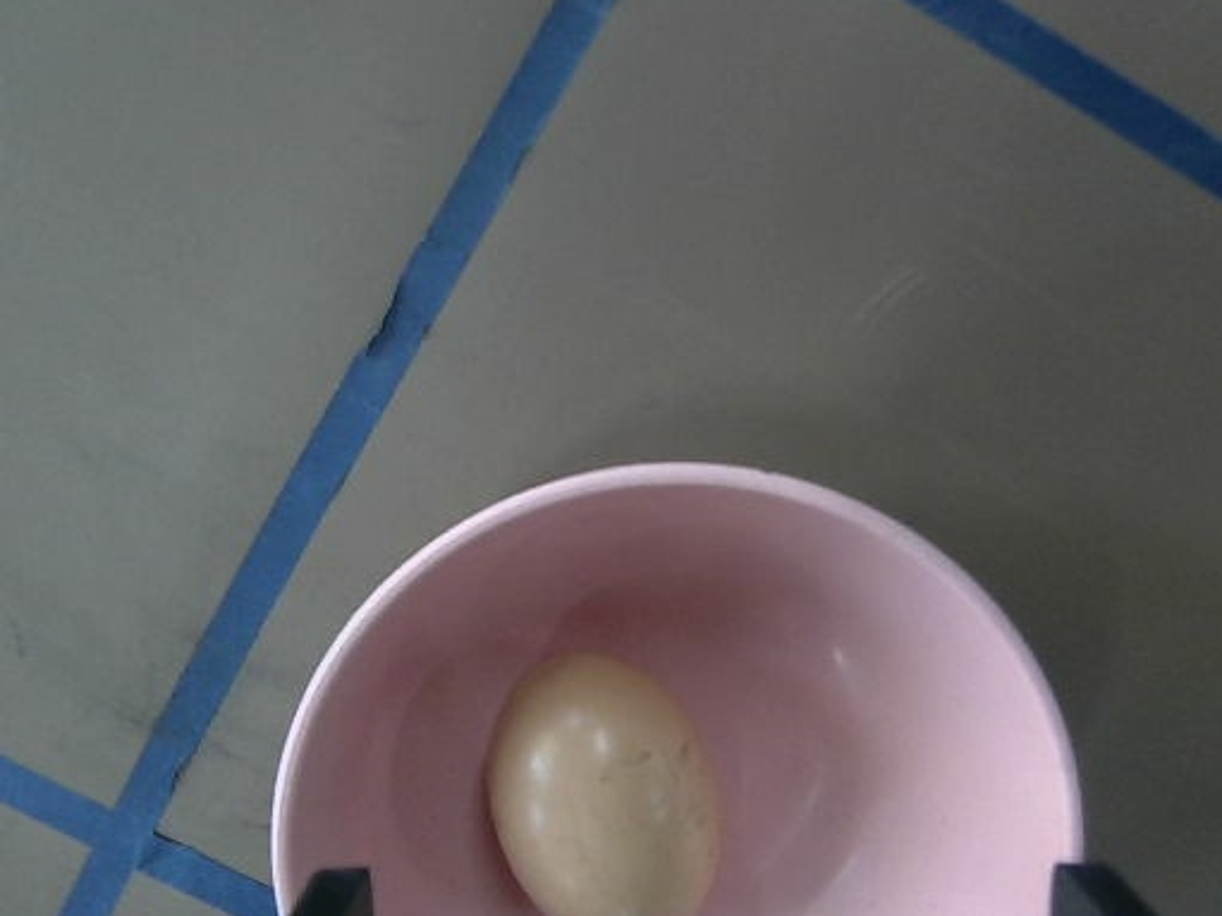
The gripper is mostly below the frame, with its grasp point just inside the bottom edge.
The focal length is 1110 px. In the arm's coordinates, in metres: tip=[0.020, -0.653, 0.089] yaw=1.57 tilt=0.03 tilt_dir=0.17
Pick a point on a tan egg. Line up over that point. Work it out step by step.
Tan egg: at (603, 800)
Spot straight below the gripper: (682, 757)
Offset right in the picture: about -0.015 m
Offset up in the picture: about -0.009 m
Picture right, in the arm's axes = (cos(yaw), sin(yaw)) = (cos(1.57), sin(1.57)) = (0.001, 1.000)
Picture up, in the arm's axes = (-sin(yaw), cos(yaw)) = (-1.000, 0.001)
Move = offset right * picture right + offset up * picture up = -0.015 * (0.001, 1.000) + (-0.009) * (-1.000, 0.001) = (0.009, -0.015) m
New position = tip + move = (0.020, -0.653) + (0.009, -0.015) = (0.029, -0.668) m
Distance to move = sqrt(0.009^2 + (-0.015)^2) = 0.017 m
Lined up already (within 0.02 m)? 0.017 < 0.02, so yes
